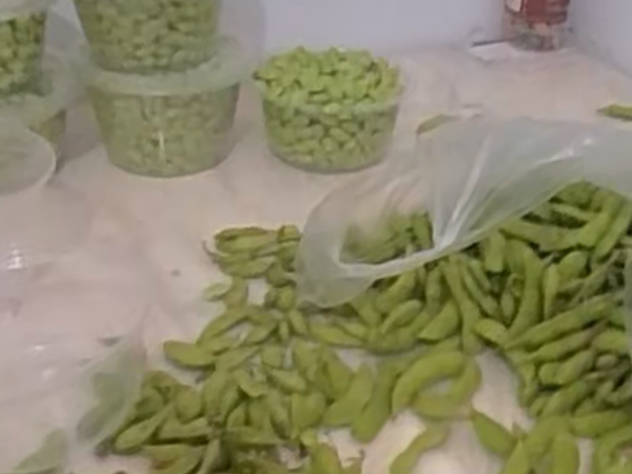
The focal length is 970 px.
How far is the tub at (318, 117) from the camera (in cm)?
68.4
